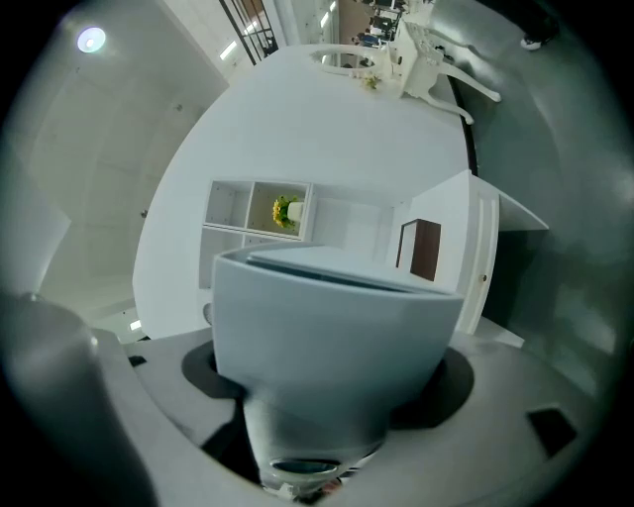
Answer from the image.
farther item, point column 341, row 196 vs point column 191, row 306 = point column 191, row 306
depth reading for point column 287, row 201 (cm) = 76.7
point column 399, row 202 distance to camera (cm) = 77.2
range to point column 213, row 253 (cm) = 92.3
depth of point column 183, row 249 (cm) = 105.2
point column 188, row 192 z-depth (cm) = 102.4
